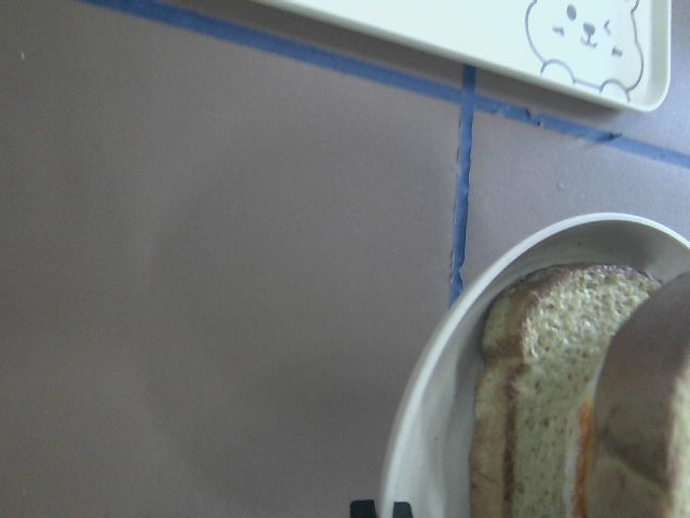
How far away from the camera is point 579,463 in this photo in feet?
0.529

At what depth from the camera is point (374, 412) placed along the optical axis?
0.902 ft

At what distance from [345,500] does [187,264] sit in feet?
0.487

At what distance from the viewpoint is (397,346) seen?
0.925 feet

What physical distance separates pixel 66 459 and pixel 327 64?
226mm

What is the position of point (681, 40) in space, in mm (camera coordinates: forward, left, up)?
(392, -265, 174)

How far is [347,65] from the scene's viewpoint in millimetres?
272

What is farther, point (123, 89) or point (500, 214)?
point (500, 214)

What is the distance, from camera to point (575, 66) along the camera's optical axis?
0.339 meters

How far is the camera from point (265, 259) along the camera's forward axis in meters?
0.252

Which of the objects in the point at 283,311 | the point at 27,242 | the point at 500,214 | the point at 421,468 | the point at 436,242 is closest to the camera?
the point at 421,468

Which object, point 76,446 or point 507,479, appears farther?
point 76,446

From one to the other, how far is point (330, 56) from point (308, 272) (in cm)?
11.6

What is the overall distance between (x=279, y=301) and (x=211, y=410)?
0.061 meters

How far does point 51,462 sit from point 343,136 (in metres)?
0.205

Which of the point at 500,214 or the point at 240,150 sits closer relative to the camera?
the point at 240,150

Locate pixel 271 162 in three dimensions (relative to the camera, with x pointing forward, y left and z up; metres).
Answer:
(0.254, 0.038, 0.050)

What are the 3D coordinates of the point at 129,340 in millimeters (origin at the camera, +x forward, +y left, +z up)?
(226, 97, -35)

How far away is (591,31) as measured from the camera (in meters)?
0.346

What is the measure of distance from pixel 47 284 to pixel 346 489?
17.7cm

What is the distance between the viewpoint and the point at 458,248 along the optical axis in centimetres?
30.1

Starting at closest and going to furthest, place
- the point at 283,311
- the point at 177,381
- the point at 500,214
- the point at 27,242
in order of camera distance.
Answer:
1. the point at 27,242
2. the point at 177,381
3. the point at 283,311
4. the point at 500,214

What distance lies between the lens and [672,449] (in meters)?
0.133
